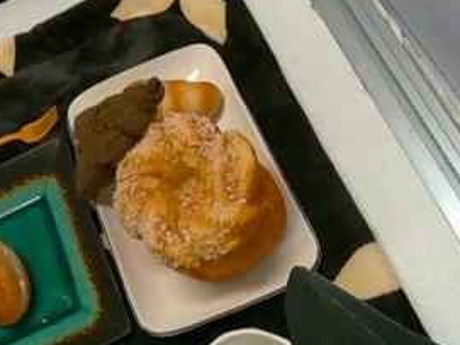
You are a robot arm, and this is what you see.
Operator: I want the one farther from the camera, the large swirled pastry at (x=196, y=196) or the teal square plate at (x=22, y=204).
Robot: The teal square plate
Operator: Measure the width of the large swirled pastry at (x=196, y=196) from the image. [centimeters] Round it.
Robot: About 13 centimeters
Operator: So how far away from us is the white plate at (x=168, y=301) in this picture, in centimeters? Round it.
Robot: About 54 centimeters
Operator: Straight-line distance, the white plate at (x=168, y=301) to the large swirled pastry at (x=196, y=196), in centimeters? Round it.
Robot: About 9 centimeters
